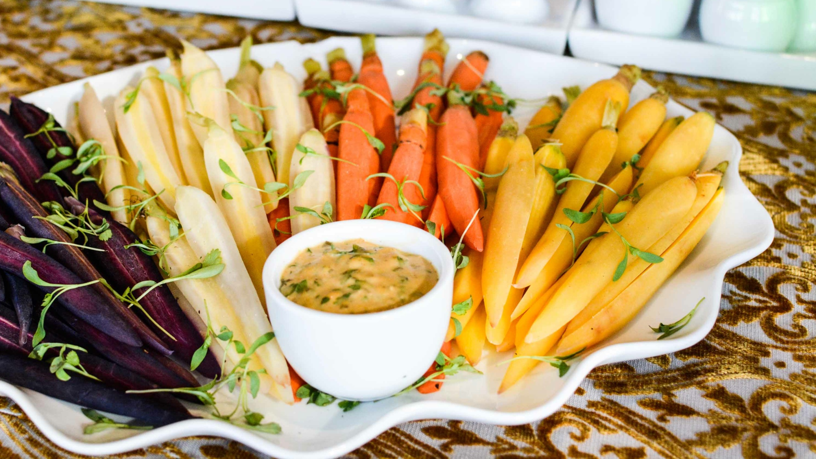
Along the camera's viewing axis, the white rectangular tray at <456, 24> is 79.3 cm out.
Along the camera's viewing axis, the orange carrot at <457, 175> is 61.6 cm out.
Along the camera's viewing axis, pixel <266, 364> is 55.2 cm out.
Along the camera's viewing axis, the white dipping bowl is 51.6 cm out.
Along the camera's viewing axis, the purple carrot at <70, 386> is 53.9 cm out.
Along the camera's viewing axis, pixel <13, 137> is 65.2 cm out.
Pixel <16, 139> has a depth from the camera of 65.1 cm.
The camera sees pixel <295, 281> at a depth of 54.1 cm.
